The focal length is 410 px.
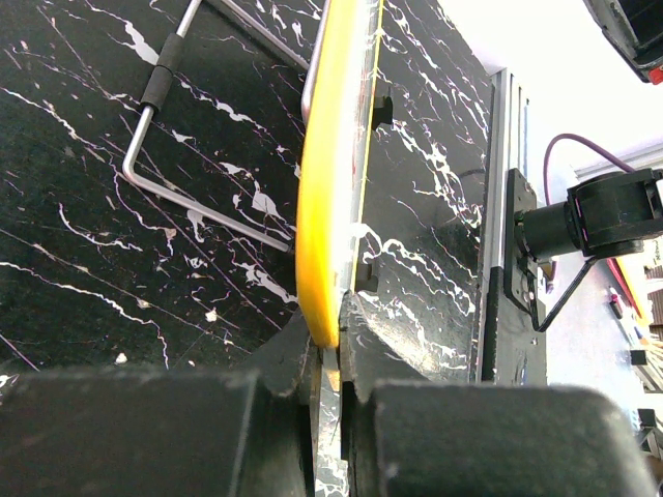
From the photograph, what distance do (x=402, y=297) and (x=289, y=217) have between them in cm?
12.3

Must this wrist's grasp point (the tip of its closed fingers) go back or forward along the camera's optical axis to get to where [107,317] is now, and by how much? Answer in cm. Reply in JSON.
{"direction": "forward", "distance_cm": 3.5}

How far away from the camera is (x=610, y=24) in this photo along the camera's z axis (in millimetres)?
154

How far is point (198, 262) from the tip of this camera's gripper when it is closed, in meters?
0.10

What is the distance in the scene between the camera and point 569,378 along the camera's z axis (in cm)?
53.4

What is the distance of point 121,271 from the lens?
19.3 centimetres

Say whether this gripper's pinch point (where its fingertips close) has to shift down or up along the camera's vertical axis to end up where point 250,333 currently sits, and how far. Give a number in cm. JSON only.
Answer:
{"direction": "down", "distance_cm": 2.8}

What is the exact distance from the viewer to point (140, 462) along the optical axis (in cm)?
2.9

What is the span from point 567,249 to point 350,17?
490 mm

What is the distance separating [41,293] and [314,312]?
155mm

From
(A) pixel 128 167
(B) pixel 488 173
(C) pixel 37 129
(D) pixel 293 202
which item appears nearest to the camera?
(C) pixel 37 129

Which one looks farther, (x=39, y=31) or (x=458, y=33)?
(x=458, y=33)

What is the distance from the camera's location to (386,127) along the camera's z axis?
37.4 cm

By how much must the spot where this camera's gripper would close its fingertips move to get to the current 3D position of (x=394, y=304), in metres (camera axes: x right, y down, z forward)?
(0.051, 0.023, 0.175)

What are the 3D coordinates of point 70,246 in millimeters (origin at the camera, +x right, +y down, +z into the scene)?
(-118, -2, 180)

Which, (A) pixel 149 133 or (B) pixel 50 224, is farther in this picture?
(A) pixel 149 133

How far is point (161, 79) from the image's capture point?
0.22 metres

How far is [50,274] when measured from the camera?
0.567ft

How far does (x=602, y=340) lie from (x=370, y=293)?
0.57 m

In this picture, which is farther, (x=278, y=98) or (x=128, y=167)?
(x=278, y=98)

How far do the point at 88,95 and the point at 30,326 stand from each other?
0.12 m

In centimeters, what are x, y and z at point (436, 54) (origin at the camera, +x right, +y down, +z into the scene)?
(12.5, -23.8, 48.3)

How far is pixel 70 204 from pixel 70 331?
5.8 cm

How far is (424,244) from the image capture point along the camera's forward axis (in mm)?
374

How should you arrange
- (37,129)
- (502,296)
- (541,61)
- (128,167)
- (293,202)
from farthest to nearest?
(541,61) → (502,296) → (293,202) → (128,167) → (37,129)

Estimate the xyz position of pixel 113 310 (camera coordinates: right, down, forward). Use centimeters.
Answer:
(-10.2, 2.7, 18.6)

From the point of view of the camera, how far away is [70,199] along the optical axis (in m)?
0.18
